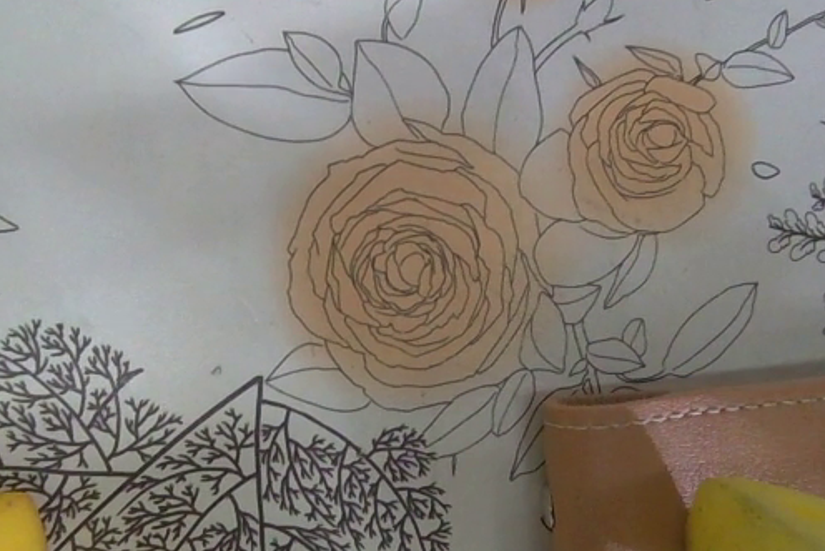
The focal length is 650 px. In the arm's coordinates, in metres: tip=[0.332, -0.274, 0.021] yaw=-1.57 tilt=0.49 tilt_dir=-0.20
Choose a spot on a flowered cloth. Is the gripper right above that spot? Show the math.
Flowered cloth: at (145, 213)
Going straight down, the gripper lands at: (360, 507)
Error right in the picture: about -0.032 m
Error up in the picture: about 0.045 m
Picture right, in the arm's axes = (cos(yaw), sin(yaw)) = (cos(-1.57), sin(-1.57)) = (0.001, -1.000)
Picture up, in the arm's axes = (-sin(yaw), cos(yaw)) = (1.000, 0.001)
Move = error right * picture right + error up * picture up = -0.032 * (0.001, -1.000) + 0.045 * (1.000, 0.001) = (0.045, 0.032) m
New position = tip + move = (0.332, -0.274) + (0.045, 0.032) = (0.377, -0.242) m
Distance to move = sqrt(0.045^2 + 0.032^2) = 0.055 m
Lined up (within 0.02 m)? 0.055 >= 0.02, so no
